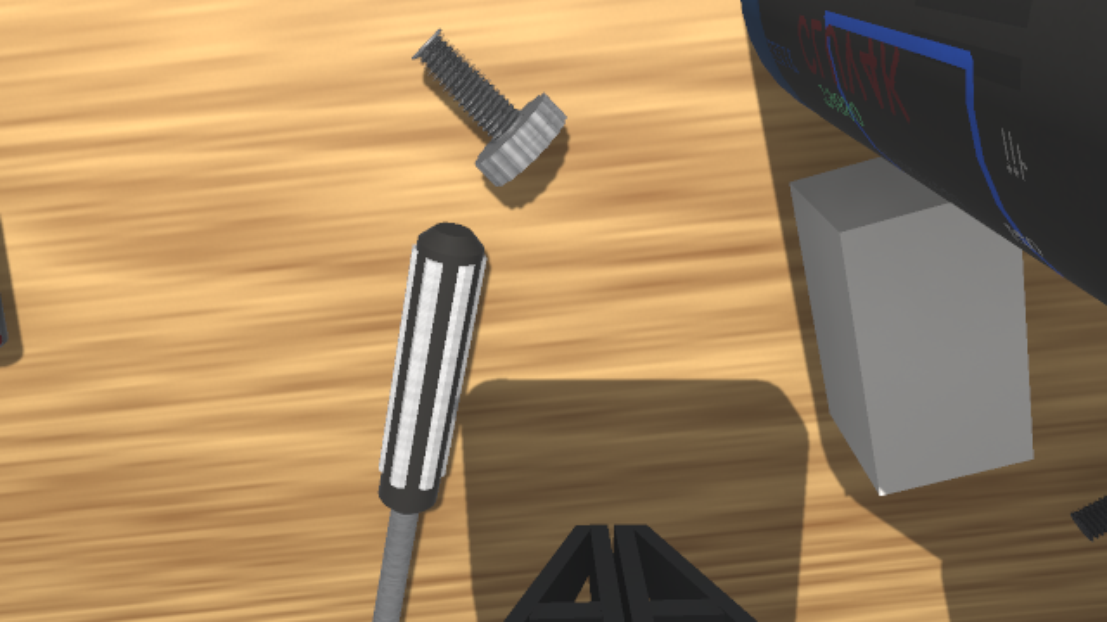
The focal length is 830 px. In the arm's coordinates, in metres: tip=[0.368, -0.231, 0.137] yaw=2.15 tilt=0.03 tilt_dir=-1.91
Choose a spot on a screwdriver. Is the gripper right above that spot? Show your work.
Screwdriver: at (424, 391)
Spot straight below the gripper: (574, 261)
Gap right in the picture ≈ -0.032 m
Gap up in the picture ≈ -0.023 m
Picture right, in the arm's axes = (cos(yaw), sin(yaw)) = (cos(2.15), sin(2.15)) = (-0.547, 0.837)
Picture up, in the arm's axes = (-sin(yaw), cos(yaw)) = (-0.837, -0.547)
Move = gap right × picture right + gap up × picture up = -0.032 × (-0.547, 0.837) + (-0.023) × (-0.837, -0.547) = (0.037, -0.014) m
Goal = tip + move = (0.368, -0.231) + (0.037, -0.014) = (0.405, -0.245) m
Distance to move = √(0.037² + (-0.014)²) = 0.040 m
Lined up (within 0.02 m)? 0.040 ≥ 0.02, so no
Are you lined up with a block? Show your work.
Block: at (914, 327)
Spot straight below the gripper: (574, 261)
Gap right in the picture ≈ 0.062 m
Gap up in the picture ≈ -0.001 m
Picture right, in the arm's axes = (cos(yaw), sin(yaw)) = (cos(2.15), sin(2.15)) = (-0.547, 0.837)
Picture up, in the arm's axes = (-sin(yaw), cos(yaw)) = (-0.837, -0.547)
Move = gap right × picture right + gap up × picture up = 0.062 × (-0.547, 0.837) + (-0.001) × (-0.837, -0.547) = (-0.033, 0.052) m
Goal = tip + move = (0.368, -0.231) + (-0.033, 0.052) = (0.335, -0.179) m
Distance to move = √((-0.033)² + 0.052²) = 0.062 m
Lined up (within 0.02 m)? 0.062 ≥ 0.02, so no
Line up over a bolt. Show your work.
Bolt: at (493, 113)
Spot straight below the gripper: (574, 261)
Gap right in the picture ≈ -0.016 m
Gap up in the picture ≈ 0.036 m
Picture right, in the arm's axes = (cos(yaw), sin(yaw)) = (cos(2.15), sin(2.15)) = (-0.547, 0.837)
Picture up, in the arm's axes = (-sin(yaw), cos(yaw)) = (-0.837, -0.547)
Move = gap right × picture right + gap up × picture up = -0.016 × (-0.547, 0.837) + 0.036 × (-0.837, -0.547) = (-0.021, -0.033) m
Goal = tip + move = (0.368, -0.231) + (-0.021, -0.033) = (0.347, -0.264) m
Distance to move = √((-0.021)² + (-0.033)²) = 0.039 m
Lined up before moving (within 0.02 m)? 0.039 ≥ 0.02, so no
